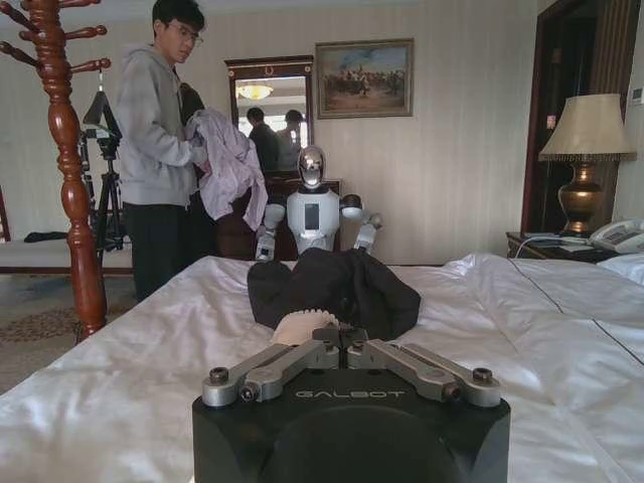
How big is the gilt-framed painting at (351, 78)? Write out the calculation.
Physical size ≈ 78.8 cm
Edges: (317, 80), (411, 76)
Size in pixels = √((411 - 317)² + (80 - 76)²) = 94 px
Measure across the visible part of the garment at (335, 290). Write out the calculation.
Physical size ≈ 53.7 cm
Edges: (248, 282), (420, 299)
Size in pixels = √((420 - 248)² + (299 - 282)²) = 173 px
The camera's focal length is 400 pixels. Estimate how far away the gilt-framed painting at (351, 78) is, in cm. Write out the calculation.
Distance from the camera = focal length × physical size / size in pixels = 400 × 78.8 / 94 = 335.3 cm
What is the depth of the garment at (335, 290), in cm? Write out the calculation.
Distance from the camera = focal length × physical size / size in pixels = 400 × 53.7 / 173 = 124.2 cm
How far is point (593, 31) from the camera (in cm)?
287.7
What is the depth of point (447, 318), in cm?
105.5
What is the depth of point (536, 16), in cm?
307.5
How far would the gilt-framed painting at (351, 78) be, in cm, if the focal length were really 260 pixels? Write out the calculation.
Distance from the camera = focal length × physical size / size in pixels = 260 × 78.8 / 94 = 218.0 cm
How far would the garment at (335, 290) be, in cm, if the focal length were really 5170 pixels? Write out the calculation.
Distance from the camera = focal length × physical size / size in pixels = 5170 × 53.7 / 173 = 1604.8 cm
